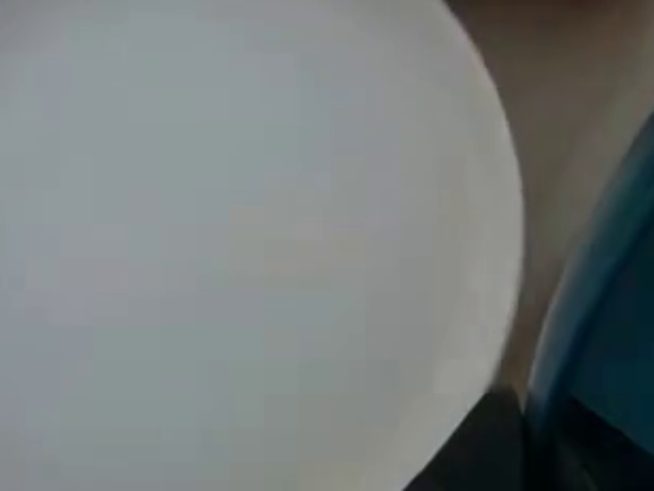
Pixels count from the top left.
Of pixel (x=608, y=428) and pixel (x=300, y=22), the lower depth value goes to pixel (x=608, y=428).
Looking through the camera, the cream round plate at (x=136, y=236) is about 214 millimeters away.
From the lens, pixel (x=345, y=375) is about 191 millimeters away.
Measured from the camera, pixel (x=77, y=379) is 204 millimeters away.
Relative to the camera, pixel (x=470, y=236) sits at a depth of 186 millimeters.
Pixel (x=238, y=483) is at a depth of 188 millimeters.
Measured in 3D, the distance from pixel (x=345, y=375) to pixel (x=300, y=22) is 102 millimeters.
